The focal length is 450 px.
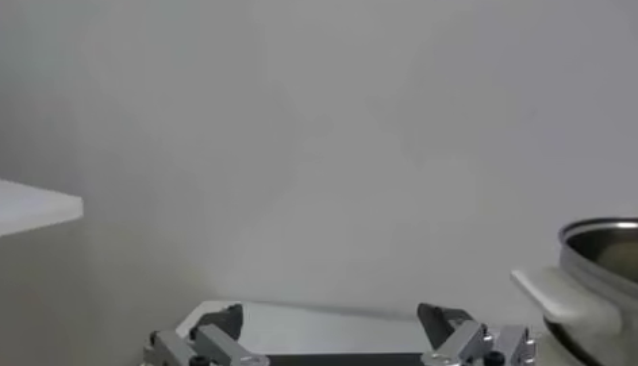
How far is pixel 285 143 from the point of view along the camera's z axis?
672 mm

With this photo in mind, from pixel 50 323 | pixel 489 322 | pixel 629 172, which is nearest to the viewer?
pixel 629 172

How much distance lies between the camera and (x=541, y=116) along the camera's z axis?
60.6 centimetres

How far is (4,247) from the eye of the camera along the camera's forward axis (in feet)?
2.601

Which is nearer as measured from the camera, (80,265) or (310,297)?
(310,297)

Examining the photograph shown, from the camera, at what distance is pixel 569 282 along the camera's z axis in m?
0.333

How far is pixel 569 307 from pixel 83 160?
720mm

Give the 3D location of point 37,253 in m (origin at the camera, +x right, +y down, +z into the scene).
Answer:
(-0.513, 0.127, 0.784)

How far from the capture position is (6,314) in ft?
2.698

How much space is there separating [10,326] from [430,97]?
0.874 m

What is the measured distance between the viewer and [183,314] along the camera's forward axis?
756 mm

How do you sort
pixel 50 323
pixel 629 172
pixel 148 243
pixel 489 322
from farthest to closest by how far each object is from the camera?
pixel 50 323
pixel 148 243
pixel 489 322
pixel 629 172

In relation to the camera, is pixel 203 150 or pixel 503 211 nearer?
pixel 503 211

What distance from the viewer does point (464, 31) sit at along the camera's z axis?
60.4 cm

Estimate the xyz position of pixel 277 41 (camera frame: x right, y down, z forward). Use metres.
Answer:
(-0.059, -0.201, 0.646)

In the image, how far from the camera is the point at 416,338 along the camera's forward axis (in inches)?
24.71

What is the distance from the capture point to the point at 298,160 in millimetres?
673

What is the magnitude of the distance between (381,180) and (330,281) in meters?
0.181

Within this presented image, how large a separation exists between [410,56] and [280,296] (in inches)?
16.33

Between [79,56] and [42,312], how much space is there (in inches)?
18.84

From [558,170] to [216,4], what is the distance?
1.741 feet

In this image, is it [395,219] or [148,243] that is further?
[148,243]

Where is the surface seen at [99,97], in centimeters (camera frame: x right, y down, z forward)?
(-35.1, -13.5, 70.8)
